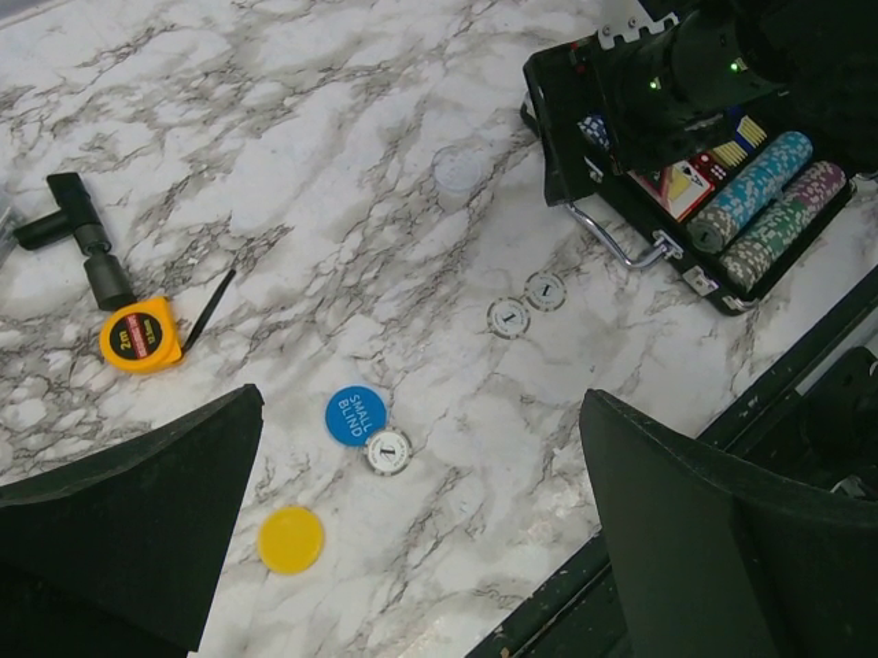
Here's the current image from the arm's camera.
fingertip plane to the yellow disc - 6.8cm
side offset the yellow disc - Left: 11.2cm
